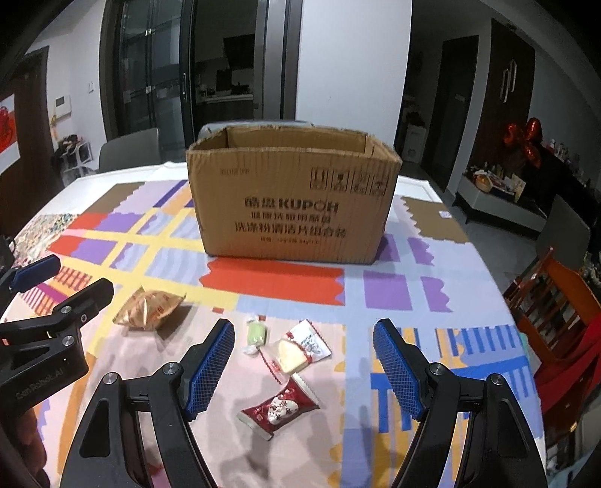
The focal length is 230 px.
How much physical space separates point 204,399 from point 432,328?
0.262 m

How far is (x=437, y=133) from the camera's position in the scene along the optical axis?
2.480 m

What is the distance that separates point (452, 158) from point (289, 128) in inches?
107.77

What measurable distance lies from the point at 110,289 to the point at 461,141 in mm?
2922

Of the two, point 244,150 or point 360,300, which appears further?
point 360,300

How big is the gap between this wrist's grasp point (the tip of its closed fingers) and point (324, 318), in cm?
12.9

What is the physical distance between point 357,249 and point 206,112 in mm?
3625

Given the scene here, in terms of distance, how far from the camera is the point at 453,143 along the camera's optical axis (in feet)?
6.849

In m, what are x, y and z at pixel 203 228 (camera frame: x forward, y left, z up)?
(0.276, 0.129, 0.038)

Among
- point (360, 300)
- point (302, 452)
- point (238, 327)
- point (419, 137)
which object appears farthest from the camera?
point (419, 137)

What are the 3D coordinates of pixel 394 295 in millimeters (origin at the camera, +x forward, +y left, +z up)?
(281, -117, -48)

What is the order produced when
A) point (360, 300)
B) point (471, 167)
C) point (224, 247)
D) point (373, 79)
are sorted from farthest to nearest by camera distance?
1. point (471, 167)
2. point (373, 79)
3. point (224, 247)
4. point (360, 300)

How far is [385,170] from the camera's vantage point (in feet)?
0.713

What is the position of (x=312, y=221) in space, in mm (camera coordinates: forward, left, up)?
(266, -10, 43)

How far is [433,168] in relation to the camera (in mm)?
2672

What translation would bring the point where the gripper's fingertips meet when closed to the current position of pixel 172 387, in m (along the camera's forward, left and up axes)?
(-0.067, 0.047, -0.008)

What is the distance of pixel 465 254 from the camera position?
35.0 cm

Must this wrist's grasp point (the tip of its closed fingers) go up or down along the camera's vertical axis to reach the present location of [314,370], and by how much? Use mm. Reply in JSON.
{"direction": "down", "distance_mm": 72}

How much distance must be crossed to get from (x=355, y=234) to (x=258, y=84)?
1.529 m

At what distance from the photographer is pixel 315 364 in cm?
21.2

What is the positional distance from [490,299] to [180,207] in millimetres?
586

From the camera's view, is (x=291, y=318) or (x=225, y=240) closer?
(x=291, y=318)

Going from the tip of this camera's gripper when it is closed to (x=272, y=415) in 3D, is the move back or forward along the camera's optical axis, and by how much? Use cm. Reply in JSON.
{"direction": "forward", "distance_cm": 2.7}

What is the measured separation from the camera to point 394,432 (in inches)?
6.21

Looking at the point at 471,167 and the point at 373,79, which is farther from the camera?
the point at 471,167

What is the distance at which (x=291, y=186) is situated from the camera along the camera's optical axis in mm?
235

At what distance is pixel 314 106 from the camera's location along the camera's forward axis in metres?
1.104
